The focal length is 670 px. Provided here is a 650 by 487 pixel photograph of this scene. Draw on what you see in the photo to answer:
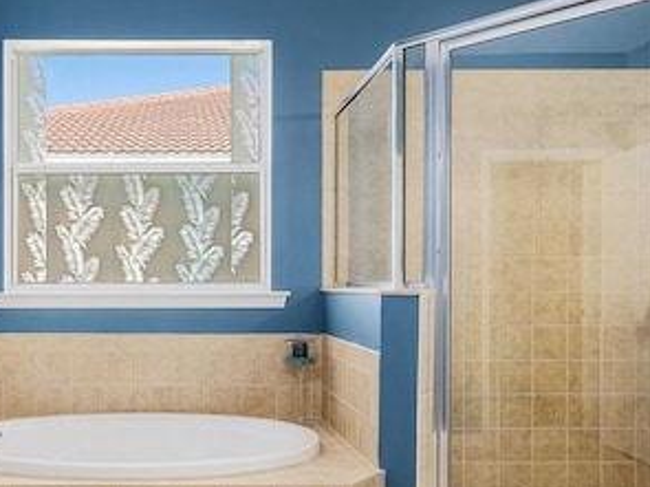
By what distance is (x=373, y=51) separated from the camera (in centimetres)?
321

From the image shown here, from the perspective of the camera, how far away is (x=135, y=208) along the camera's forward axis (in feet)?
10.1

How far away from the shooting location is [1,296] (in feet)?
9.23

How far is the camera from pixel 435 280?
2.31 m

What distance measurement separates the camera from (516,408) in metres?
2.32

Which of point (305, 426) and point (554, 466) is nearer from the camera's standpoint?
point (554, 466)

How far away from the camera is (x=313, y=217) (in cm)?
315

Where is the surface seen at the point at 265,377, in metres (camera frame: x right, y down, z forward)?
(-0.28, 0.62, 3.05)

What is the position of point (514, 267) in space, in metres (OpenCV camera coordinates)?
(0.59, 0.08, 2.33)

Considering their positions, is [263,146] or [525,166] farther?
[263,146]

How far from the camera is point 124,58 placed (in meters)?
3.07

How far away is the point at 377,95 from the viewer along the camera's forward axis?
267 centimetres

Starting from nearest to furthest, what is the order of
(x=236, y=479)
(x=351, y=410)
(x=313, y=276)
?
(x=236, y=479)
(x=351, y=410)
(x=313, y=276)

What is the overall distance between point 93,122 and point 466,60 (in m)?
1.68

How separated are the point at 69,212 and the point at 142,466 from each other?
57.2 inches

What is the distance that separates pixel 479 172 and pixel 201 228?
132cm

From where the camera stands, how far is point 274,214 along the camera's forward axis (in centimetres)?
312

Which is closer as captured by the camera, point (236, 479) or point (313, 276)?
point (236, 479)

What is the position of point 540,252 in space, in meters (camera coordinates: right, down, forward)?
(0.66, 0.04, 2.32)

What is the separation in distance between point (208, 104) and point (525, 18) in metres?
1.47

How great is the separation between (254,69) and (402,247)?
127 centimetres

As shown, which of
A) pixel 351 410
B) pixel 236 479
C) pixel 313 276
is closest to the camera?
pixel 236 479

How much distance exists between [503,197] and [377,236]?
1.56 feet
